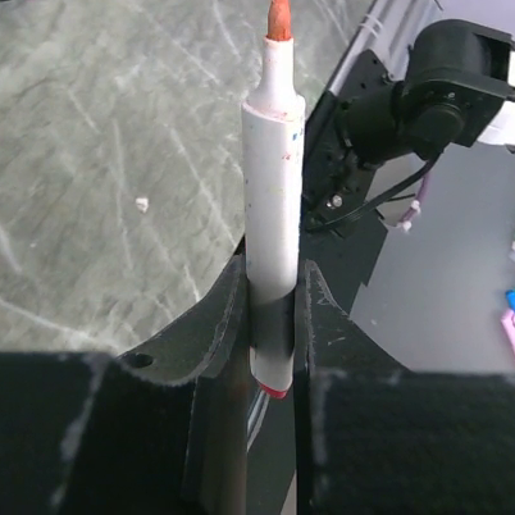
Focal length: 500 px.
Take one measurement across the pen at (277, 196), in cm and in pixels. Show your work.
Real size ≈ 1.2 cm
Opposite edges: (245, 196), (300, 196)
Apparent size = 300 − 245 = 55 px
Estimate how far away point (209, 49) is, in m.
0.378
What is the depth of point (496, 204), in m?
0.650
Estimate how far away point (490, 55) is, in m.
0.360
